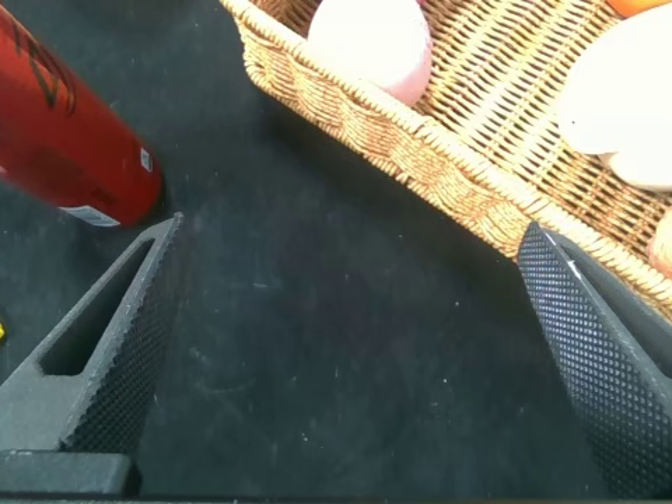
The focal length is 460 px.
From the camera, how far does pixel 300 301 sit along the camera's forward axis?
0.24 m

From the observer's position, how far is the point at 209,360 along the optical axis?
0.24 metres

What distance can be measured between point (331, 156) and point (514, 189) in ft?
0.37

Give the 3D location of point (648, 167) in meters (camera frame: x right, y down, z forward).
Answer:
(0.144, -0.039, 0.213)

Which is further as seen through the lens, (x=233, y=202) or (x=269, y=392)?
(x=233, y=202)

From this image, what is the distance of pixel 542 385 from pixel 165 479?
0.643 ft

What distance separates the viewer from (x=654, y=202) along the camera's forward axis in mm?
244

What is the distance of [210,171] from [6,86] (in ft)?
0.41

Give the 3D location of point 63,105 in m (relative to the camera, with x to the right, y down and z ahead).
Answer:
(-0.106, -0.057, 0.172)

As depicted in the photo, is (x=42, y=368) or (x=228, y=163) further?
(x=228, y=163)

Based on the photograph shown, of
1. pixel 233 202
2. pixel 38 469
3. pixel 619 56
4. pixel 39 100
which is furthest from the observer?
pixel 233 202

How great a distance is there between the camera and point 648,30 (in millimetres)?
209

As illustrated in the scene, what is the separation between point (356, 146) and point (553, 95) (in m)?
0.12

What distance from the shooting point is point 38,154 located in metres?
0.17

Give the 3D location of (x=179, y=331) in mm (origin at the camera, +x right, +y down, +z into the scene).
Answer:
(-85, 43, 244)

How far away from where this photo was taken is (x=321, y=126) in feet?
0.86

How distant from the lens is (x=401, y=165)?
0.796 feet

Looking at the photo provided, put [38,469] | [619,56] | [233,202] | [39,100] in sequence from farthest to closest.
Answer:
1. [233,202]
2. [619,56]
3. [39,100]
4. [38,469]

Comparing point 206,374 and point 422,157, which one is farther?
point 206,374

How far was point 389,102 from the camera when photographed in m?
0.19

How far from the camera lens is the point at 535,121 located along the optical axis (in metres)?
0.26

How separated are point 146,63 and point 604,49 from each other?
0.840ft

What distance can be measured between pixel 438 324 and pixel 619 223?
10.9 centimetres
